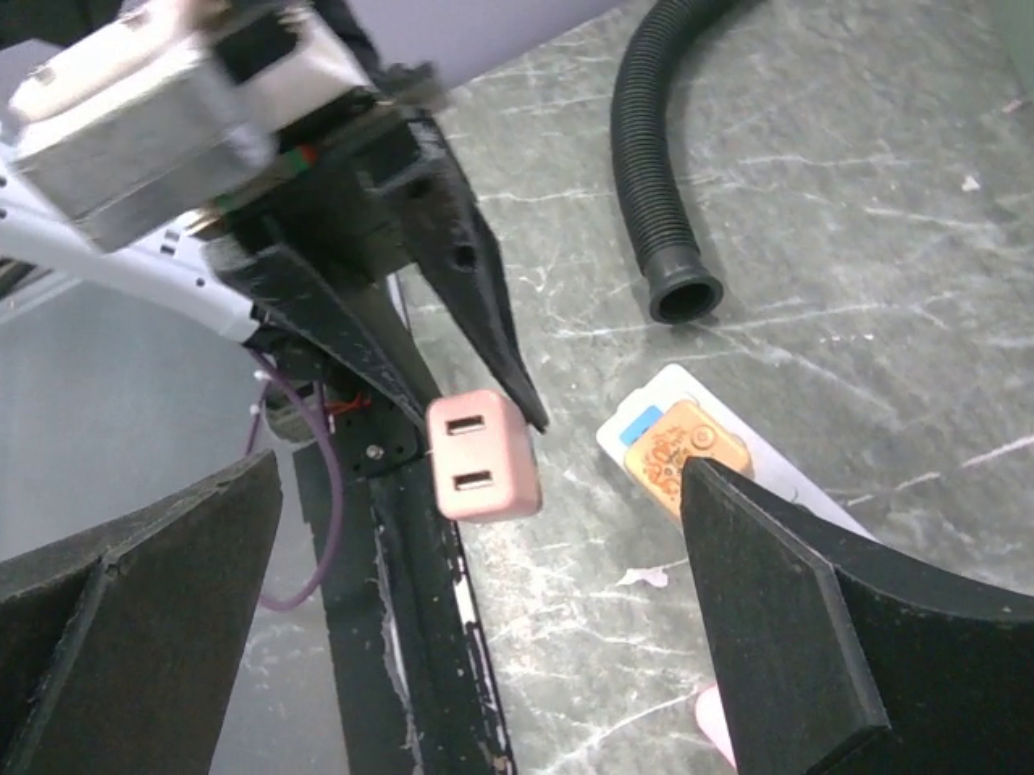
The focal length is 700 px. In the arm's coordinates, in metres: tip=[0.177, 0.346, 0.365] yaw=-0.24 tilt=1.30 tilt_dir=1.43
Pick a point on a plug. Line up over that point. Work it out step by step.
Plug: at (483, 464)
Where the gripper would land: (685, 619)
Error right in the picture ≈ -0.026 m
Error up in the picture ≈ 0.023 m
Picture right, in the arm's axes = (cos(yaw), sin(yaw)) = (cos(-0.24), sin(-0.24)) = (0.971, -0.238)
Picture up, in the arm's axes = (-sin(yaw), cos(yaw)) = (0.238, 0.971)
Move = error right × picture right + error up × picture up = -0.026 × (0.971, -0.238) + 0.023 × (0.238, 0.971) = (-0.020, 0.029) m
Goal = tip + move = (0.177, 0.346) + (-0.020, 0.029) = (0.157, 0.375) m
Distance to move = √((-0.020)² + 0.029²) = 0.035 m
Lined up to begin with (within 0.02 m)? 0.035 ≥ 0.02, so no
